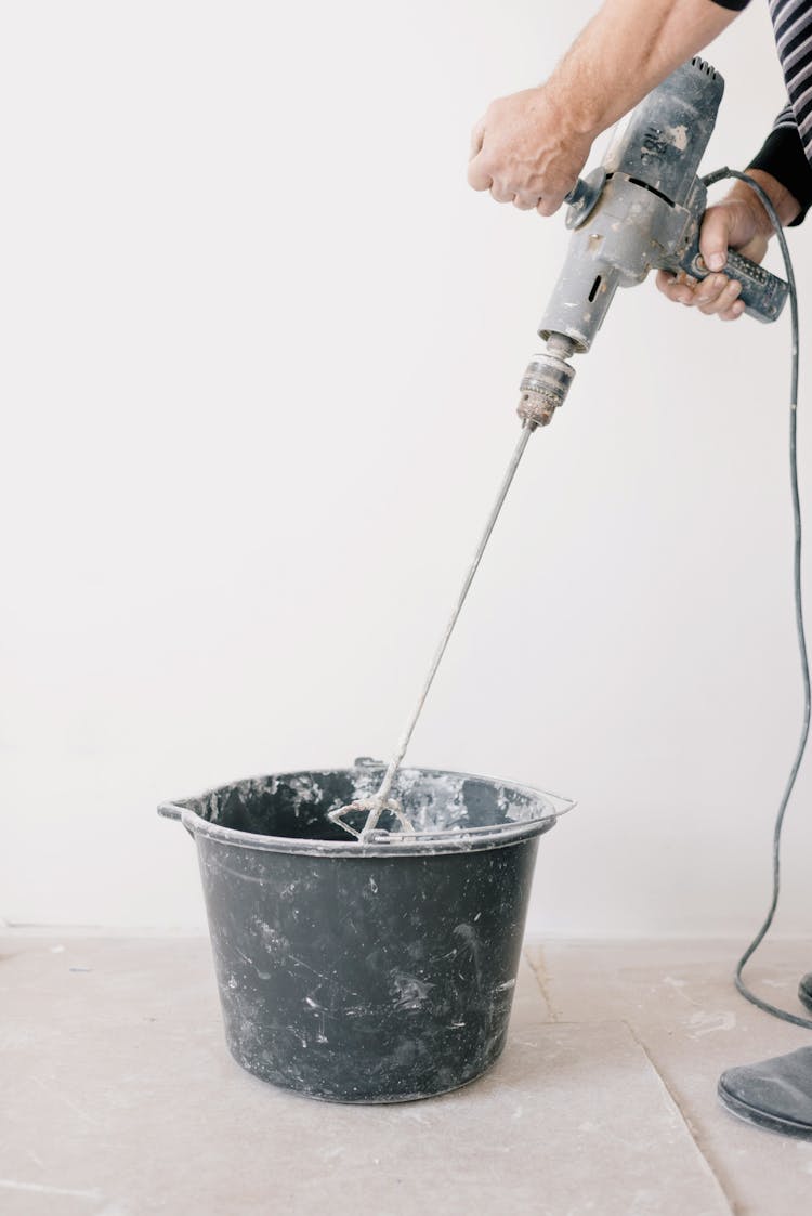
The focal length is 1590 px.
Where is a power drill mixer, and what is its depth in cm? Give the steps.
Position in the image: (585, 288)
Opposite edges: (354, 829), (712, 69)
Size in pixels = sqrt((712 - 354)^2 + (829 - 69)^2) = 840 px
Physical size ≈ 79.7 cm
Distance from the camera = focal length * physical size / size in pixels = 1590 * 79.7 / 840 = 150.9 cm
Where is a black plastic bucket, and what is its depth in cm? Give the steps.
Position in the image: (366, 926)
Opposite edges: (213, 948), (526, 903)
Size in pixels = sqrt((526 - 213)^2 + (948 - 903)^2) = 316 px
Physical size ≈ 27.9 cm
Distance from the camera = focal length * physical size / size in pixels = 1590 * 27.9 / 316 = 140.4 cm
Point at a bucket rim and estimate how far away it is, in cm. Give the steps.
Position in the image: (377, 840)
Opposite edges: (161, 814), (574, 803)
Size in pixels = sqrt((574 - 161)^2 + (814 - 803)^2) = 413 px
Physical size ≈ 36.0 cm
Distance from the camera = focal length * physical size / size in pixels = 1590 * 36.0 / 413 = 138.6 cm
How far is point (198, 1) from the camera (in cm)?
180.4
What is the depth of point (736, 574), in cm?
184.9
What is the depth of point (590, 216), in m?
1.507
